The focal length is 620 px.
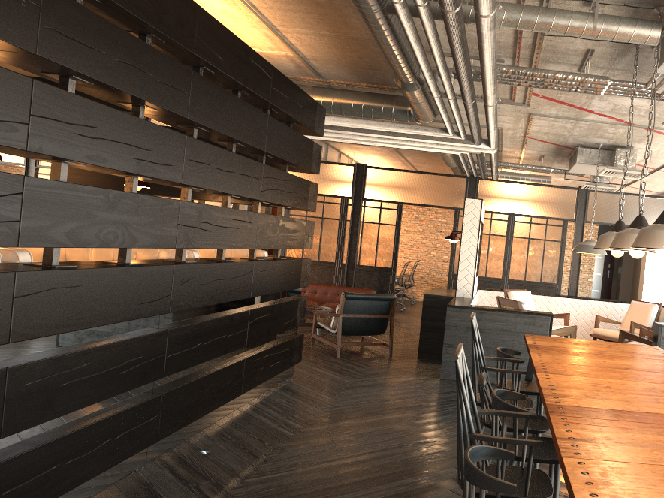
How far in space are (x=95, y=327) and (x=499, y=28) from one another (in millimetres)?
3184

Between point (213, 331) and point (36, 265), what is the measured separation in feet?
5.18

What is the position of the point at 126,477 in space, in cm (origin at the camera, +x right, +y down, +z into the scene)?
(-109, 129, 401)

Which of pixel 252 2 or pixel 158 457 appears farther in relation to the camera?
pixel 252 2

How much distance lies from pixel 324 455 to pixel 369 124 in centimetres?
406

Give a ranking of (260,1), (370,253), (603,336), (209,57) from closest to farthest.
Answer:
(209,57) < (260,1) < (603,336) < (370,253)

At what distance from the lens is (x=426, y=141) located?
7.64m

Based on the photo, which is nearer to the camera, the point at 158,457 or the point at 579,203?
the point at 158,457

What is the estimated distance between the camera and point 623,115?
631cm

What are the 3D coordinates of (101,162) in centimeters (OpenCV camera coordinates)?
(-103, -40, 345)

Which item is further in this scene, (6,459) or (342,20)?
(342,20)

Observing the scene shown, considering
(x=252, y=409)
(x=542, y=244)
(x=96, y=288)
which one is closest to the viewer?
(x=96, y=288)

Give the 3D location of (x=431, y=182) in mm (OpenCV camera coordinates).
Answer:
(1702, -1168, 11043)

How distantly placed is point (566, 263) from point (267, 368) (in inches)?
433

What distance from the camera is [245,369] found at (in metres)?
5.40

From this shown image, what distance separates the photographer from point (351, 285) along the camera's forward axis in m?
11.4

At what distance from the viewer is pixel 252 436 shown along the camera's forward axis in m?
4.77

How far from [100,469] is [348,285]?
7.87m

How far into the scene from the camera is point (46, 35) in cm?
303

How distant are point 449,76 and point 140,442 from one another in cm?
315

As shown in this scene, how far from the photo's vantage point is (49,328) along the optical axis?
3.22 m

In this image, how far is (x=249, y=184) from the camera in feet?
16.8

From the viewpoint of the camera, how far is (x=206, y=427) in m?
4.98
